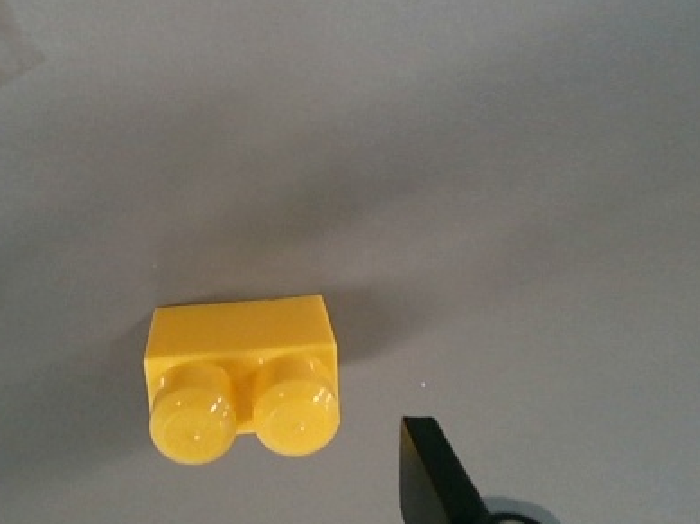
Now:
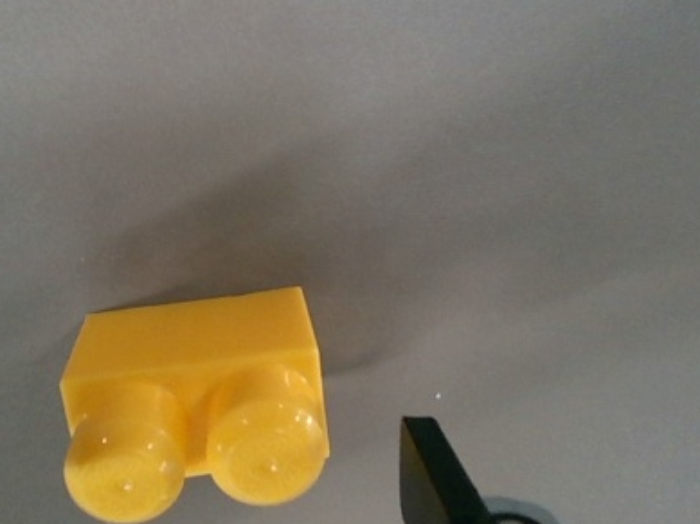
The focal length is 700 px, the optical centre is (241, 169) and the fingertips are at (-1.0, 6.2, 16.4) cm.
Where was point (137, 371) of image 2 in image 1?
[199, 354]
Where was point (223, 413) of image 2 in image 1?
[264, 388]
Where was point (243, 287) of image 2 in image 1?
[278, 290]
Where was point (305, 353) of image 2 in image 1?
[325, 347]
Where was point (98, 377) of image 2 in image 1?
[169, 357]
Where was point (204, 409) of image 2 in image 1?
[250, 384]
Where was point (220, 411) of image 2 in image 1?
[262, 386]
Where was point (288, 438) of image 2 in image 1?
[313, 407]
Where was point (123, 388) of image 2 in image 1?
[189, 365]
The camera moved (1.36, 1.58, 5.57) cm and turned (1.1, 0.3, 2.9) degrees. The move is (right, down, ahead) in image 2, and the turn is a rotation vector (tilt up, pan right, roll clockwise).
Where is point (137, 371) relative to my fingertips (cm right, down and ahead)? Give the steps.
Same point in image 1: (199, 354)
Lens distortion: small
With the camera's turn undone = (199, 354) rotated by (-1.1, -0.3, -2.9) degrees = (205, 371)
Shift in x = 205 - 137 = 68 px
Pixels from centre = 205 - 241 = -36 px
Depth = (focal length · move right - pixels from centre · move ahead) / shift = (700 · 1.36 - (-36) · 5.57) / 68 = (952 - (-200.52)) / 68 = 1152.52 / 68 = 16.9 cm
Right of the camera = (x - centre x) · depth / focal length = (137 - 241) · 16.9 / 700 = -2.5 cm
Down from the camera = (y - centre y) · depth / focal length = (371 - 169) · 16.9 / 700 = 4.9 cm
Offset = (right, down, depth) - fingertips = (-2.5, 4.9, 16.9) - (-1.0, 6.2, 16.4) = (-1.5, -1.3, 0.5) cm
Would the fingertips close on that exact spot? maybe
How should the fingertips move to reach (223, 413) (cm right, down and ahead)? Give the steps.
Same point in image 1: (264, 388)
Lens distortion: small
With the camera's turn undone = (264, 388) rotated by (-1.1, -0.3, -2.9) degrees = (272, 401)
Shift in x = 272 - 223 = 49 px
Pixels from centre = 272 - 241 = 31 px
Depth = (focal length · move right - pixels from centre · move ahead) / shift = (700 · 1.36 - 31 · 5.57) / 49 = (952 - 172.67) / 49 = 779.33 / 49 = 15.9 cm
Right of the camera = (x - centre x) · depth / focal length = (223 - 241) · 15.9 / 700 = -0.4 cm
Down from the camera = (y - centre y) · depth / focal length = (413 - 169) · 15.9 / 700 = 5.5 cm
Offset = (right, down, depth) - fingertips = (-0.4, 5.5, 15.9) - (-1.0, 6.2, 16.4) = (0.6, -0.7, -0.5) cm
Would the fingertips close on that exact spot? yes
